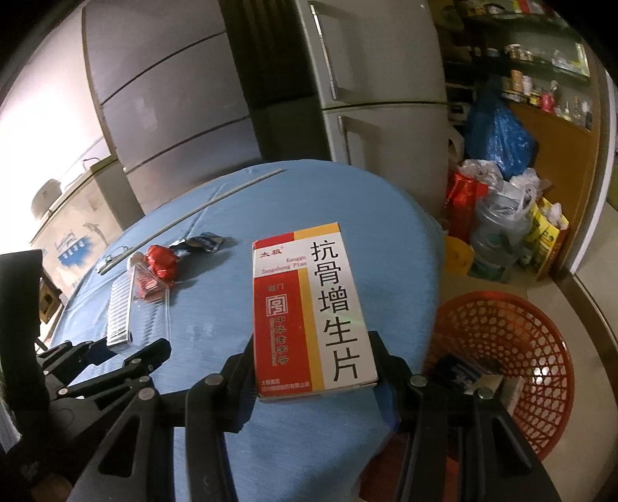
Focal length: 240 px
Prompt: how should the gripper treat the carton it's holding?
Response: Grip it lightly by its sides so the cardboard doesn't get crushed.

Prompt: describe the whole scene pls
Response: It's an indoor room with a blue-covered surface in the middle, holding a long thin rod and a few small items, while a gripper holds a red, white and yellow box in the foreground. A fridge-like appliance with two doors stands behind it. On the right are shelves of small containers, some bags on the floor and a red mesh basket.

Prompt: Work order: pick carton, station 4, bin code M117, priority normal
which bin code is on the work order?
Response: Bin code M117

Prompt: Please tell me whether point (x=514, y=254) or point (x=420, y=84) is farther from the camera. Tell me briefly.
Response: Point (x=514, y=254) is farther.

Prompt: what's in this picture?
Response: A black gripper holds a printed carton in front of a blue cloth-covered surface, with a red mesh basket on the floor to the right.

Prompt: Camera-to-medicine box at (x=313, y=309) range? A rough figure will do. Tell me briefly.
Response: Looks like 99 mm.

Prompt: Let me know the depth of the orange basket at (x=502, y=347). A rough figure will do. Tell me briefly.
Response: The depth is 276 mm.

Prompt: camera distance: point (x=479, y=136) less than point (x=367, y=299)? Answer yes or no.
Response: No.

